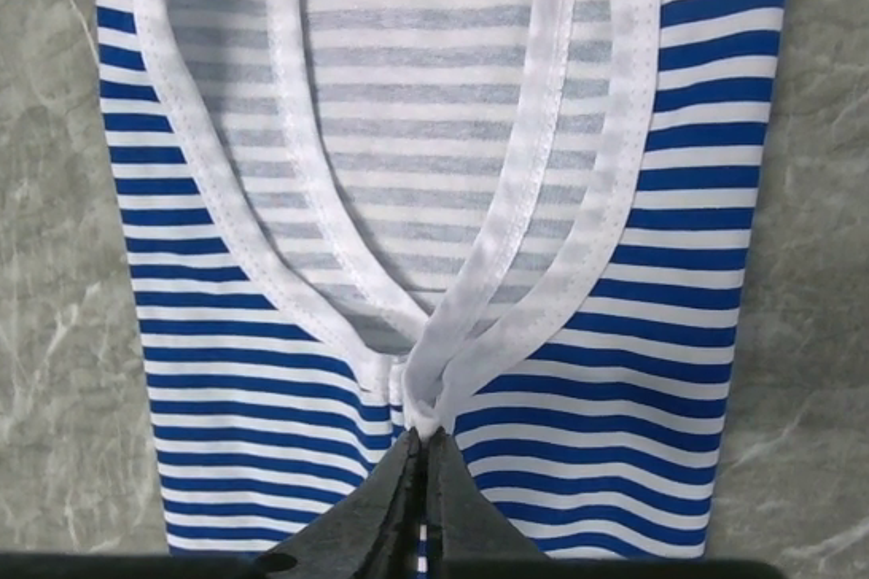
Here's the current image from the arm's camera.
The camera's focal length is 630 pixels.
Looking down the gripper's axis, the fingertips are behind the striped cloth seen at x=427, y=131 by 8.1 cm.
